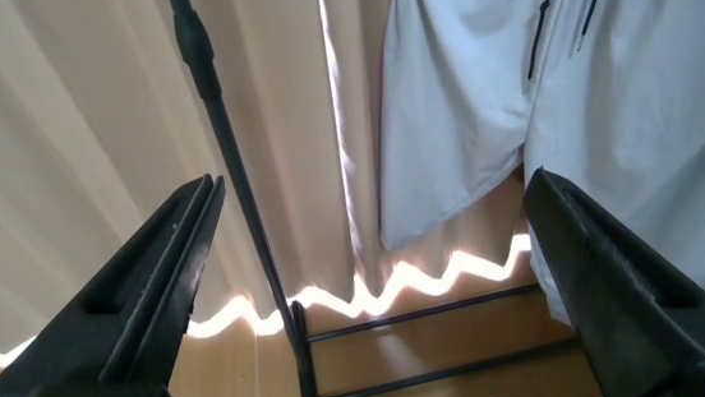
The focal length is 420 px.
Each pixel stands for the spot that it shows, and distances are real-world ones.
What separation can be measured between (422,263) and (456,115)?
55.0 centimetres

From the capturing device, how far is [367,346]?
105.8 centimetres

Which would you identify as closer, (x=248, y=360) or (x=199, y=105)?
(x=199, y=105)

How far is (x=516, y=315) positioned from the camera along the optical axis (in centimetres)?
108.4

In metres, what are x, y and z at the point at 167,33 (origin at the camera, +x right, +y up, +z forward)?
(-0.270, 0.240, 0.597)

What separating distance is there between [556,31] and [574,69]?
0.056m

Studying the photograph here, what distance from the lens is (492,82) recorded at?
0.603 meters

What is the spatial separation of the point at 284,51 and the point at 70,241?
0.630m

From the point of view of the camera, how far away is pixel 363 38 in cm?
63.6

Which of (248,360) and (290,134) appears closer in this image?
(290,134)

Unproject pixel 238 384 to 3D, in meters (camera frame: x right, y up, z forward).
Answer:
(-0.291, -0.469, 1.032)

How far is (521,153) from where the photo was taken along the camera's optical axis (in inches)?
26.14

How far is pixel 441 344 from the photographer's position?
104.6 centimetres

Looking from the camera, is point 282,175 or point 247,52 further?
point 282,175

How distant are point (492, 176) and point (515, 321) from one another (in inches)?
20.23

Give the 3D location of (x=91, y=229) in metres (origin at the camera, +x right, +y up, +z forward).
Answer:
(-0.573, -0.067, 0.887)

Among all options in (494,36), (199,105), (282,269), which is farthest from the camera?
(282,269)

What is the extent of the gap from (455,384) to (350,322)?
30.3 centimetres

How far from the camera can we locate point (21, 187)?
0.752m

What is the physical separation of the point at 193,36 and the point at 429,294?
3.008 ft

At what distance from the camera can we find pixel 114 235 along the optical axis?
3.049 feet

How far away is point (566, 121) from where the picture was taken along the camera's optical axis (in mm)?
580

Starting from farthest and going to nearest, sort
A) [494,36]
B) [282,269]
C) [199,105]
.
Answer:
1. [282,269]
2. [199,105]
3. [494,36]
